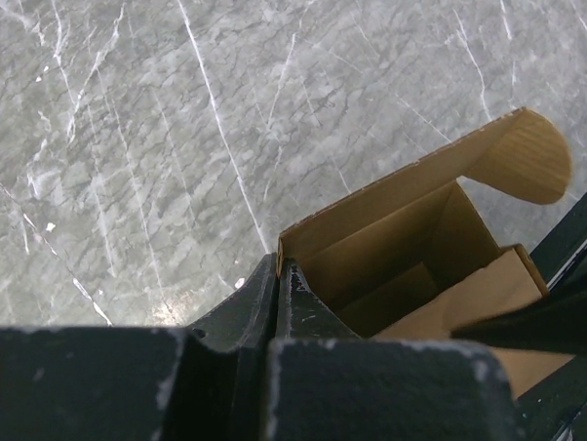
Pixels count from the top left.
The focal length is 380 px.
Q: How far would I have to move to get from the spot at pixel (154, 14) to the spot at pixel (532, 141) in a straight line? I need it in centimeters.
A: Around 30.8 centimeters.
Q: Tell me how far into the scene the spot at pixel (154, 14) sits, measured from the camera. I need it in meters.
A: Its depth is about 0.321 meters.
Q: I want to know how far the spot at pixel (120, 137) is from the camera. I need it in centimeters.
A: Approximately 29.4 centimeters.
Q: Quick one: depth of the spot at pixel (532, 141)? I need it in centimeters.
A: Looks like 15.2 centimeters.
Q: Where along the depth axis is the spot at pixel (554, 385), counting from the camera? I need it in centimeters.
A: The spot at pixel (554, 385) sits about 27.0 centimeters away.
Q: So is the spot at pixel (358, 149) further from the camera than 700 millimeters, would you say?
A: No
